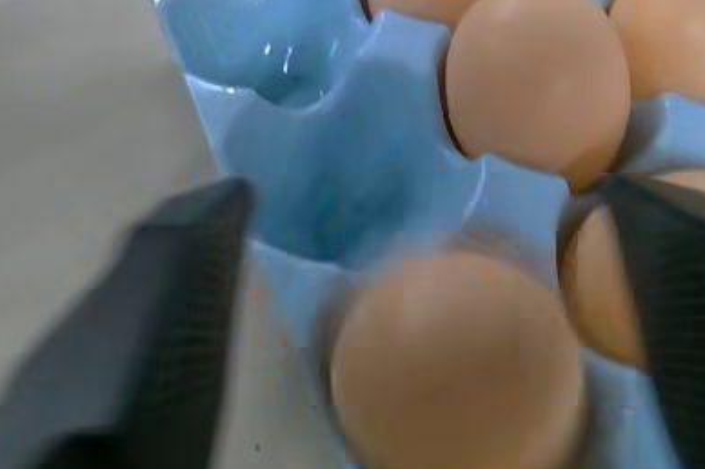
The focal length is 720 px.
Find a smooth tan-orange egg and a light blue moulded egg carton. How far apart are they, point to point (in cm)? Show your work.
Smooth tan-orange egg: pixel (458, 384), depth ≈ 9.9 cm
Light blue moulded egg carton: pixel (297, 135), depth ≈ 15.5 cm
Offset in the image plane ≈ 4.6 cm
Depth offset = 15.5 - 9.9 = 5.6 cm
Total distance = √(offset in the image plane² + depth offset²) = √(4.6² + 5.6²) = 7.2 cm
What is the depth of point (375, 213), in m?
0.155
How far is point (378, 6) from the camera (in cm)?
17.3
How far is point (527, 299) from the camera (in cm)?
10.9
